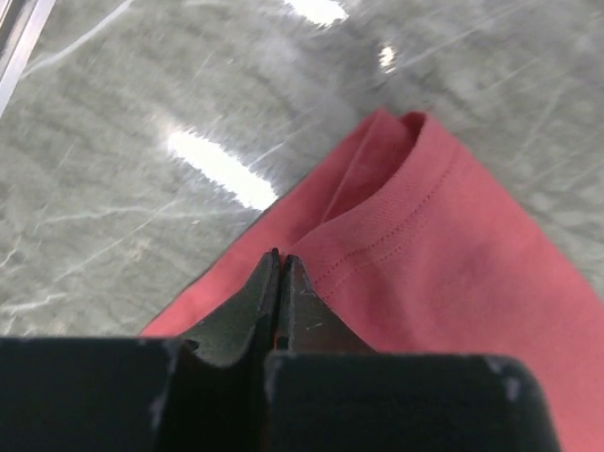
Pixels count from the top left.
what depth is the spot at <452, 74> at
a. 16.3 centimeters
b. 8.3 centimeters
a
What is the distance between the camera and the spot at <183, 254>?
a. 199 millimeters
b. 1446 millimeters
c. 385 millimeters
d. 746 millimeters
a
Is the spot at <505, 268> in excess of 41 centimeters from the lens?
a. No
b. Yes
a
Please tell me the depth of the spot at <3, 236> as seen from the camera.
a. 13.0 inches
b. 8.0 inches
b
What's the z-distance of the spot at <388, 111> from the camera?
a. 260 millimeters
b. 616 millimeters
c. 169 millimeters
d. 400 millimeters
c
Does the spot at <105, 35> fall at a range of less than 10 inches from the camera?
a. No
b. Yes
b
